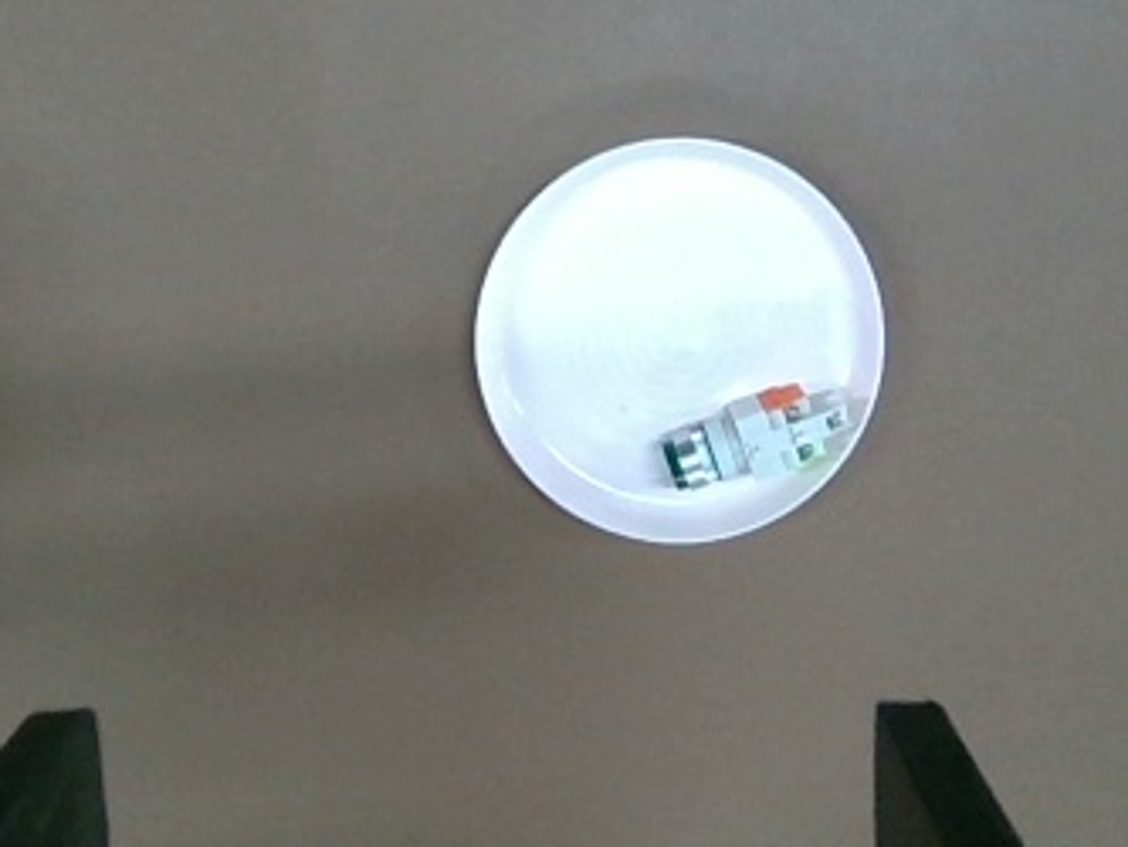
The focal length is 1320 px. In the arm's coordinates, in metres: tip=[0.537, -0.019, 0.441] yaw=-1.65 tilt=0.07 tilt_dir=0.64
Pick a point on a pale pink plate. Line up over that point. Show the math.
Pale pink plate: at (638, 282)
Where the gripper would land: (587, 318)
Error right in the image ~ 0.024 m
Error up in the image ~ 0.016 m
Image right, in the arm's axes = (cos(yaw), sin(yaw)) = (cos(-1.65), sin(-1.65)) = (-0.079, -0.997)
Image up, in the arm's axes = (-sin(yaw), cos(yaw)) = (0.997, -0.079)
Move = error right * image right + error up * image up = 0.024 * (-0.079, -0.997) + 0.016 * (0.997, -0.079) = (0.014, -0.025) m
New position = tip + move = (0.537, -0.019) + (0.014, -0.025) = (0.551, -0.044) m
Distance to move = sqrt(0.014**2 + (-0.025)**2) = 0.029 m
Lined up to begin with (within 0.02 m)? 0.029 >= 0.02, so no
